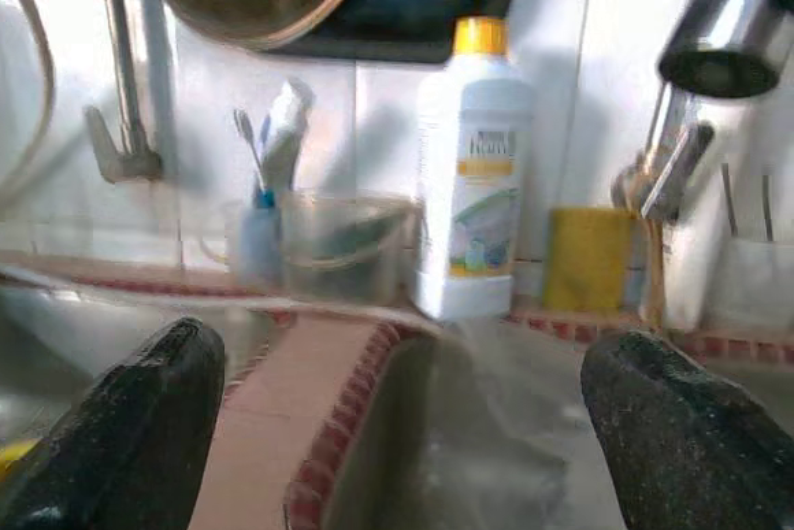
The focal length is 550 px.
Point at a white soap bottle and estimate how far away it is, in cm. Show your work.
Pixel: (475, 103)
Endpoints: (421, 166), (523, 170)
Size in the image = √((523 − 421)² + (170 − 166)²) = 102 px
Physical size ≈ 8.0 cm
Distance = focal length × physical size / size in the image = 550 × 8.0 / 102 = 43.1 cm
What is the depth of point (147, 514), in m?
0.068
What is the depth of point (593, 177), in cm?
48.4
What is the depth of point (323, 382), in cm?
35.2
